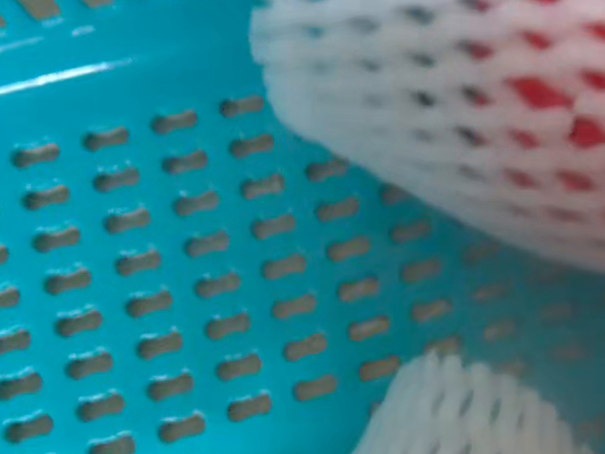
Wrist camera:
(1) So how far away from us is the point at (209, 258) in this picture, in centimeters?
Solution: Depth: 14.9 cm.
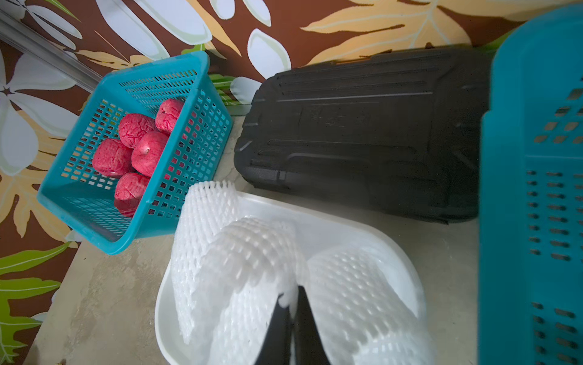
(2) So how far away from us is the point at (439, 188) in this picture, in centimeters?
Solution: Depth: 14.7 cm.
